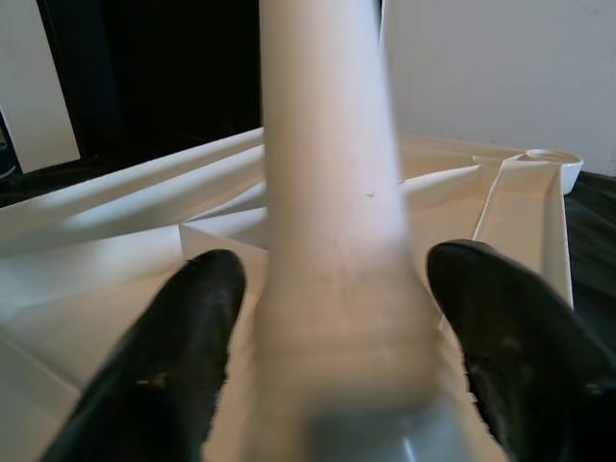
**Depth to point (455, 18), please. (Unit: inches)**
~22 inches

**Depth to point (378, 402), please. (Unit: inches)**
~3 inches

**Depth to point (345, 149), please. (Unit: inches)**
~4 inches

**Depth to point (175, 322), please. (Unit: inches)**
~3 inches

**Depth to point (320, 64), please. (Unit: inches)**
~4 inches

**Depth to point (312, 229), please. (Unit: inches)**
~4 inches

